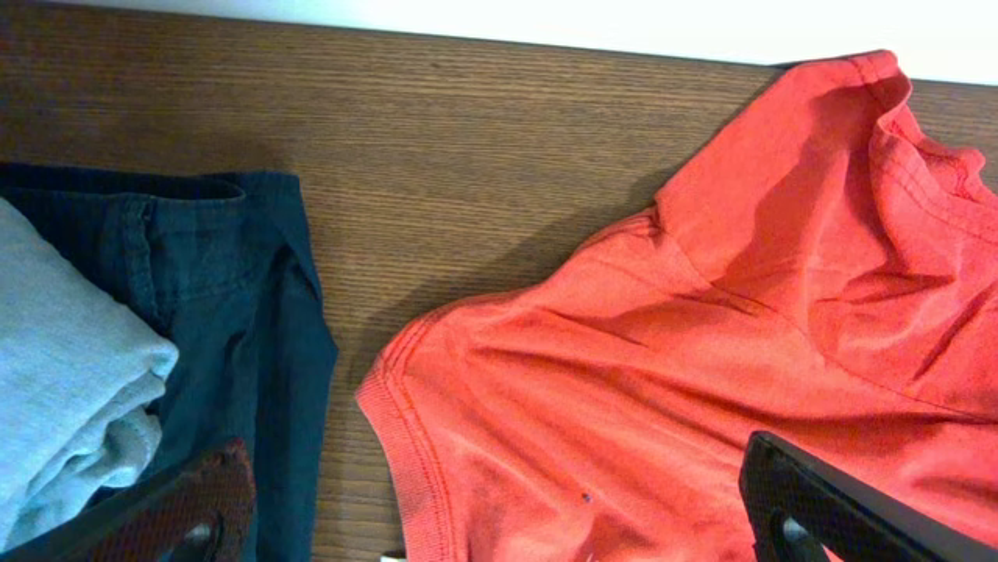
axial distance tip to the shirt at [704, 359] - 0.128 metres
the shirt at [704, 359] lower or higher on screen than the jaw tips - higher
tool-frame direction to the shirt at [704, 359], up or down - down
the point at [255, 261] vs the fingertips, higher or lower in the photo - higher
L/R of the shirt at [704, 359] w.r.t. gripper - right
